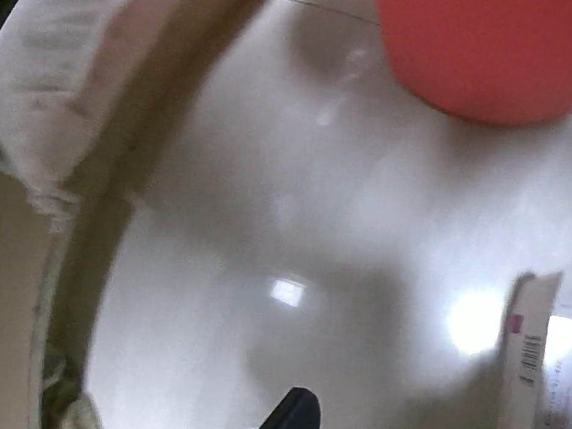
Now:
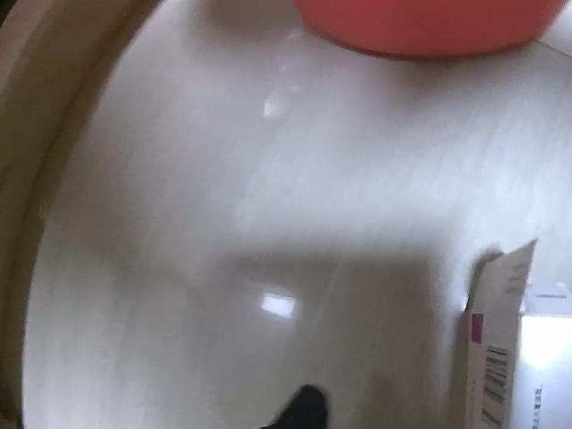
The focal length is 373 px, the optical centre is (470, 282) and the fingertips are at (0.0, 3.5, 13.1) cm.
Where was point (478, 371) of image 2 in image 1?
[516, 351]
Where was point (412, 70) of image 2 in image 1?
[475, 131]
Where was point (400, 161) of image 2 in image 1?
[464, 202]
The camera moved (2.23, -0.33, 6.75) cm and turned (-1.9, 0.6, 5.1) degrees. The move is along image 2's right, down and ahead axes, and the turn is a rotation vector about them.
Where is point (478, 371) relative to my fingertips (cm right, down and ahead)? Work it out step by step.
In image 1: (516, 351)
Lens distortion: small
With the camera's turn undone = (516, 351) rotated by (1.9, -0.6, -5.1) degrees = (517, 334)
Shift in x = 517 − 478 = 39 px
Pixels from centre = 517 − 470 = 47 px
Depth = (focal length × move right − pixels from centre × move ahead) / shift = (373 × 2.23 − 47 × 6.75) / 39 = (831.79 − 317.25) / 39 = 514.54 / 39 = 13.2 cm
Right of the camera = (x − centre x) × depth / focal length = (478 − 470) × 13.2 / 373 = 0.3 cm
Down from the camera = (y − centre y) × depth / focal length = (371 − 282) × 13.2 / 373 = 3.1 cm
Offset = (right, down, depth) − fingertips = (0.3, 3.1, 13.2) − (0.0, 3.5, 13.1) = (0.3, -0.4, 0.1) cm
Between the fingers? yes
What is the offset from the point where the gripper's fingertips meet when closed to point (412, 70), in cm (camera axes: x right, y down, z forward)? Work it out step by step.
In image 1: (475, 131)
Lens distortion: too large to triangulate
Depth ≈ 15.6 cm
Right of the camera ≈ -2.8 cm
Down from the camera ≈ -10.2 cm
Offset = (right, down, depth) − fingertips = (-2.8, -10.2, 15.6) − (0.0, 3.5, 13.1) = (-2.8, -13.7, 2.5) cm
Between the fingers? no
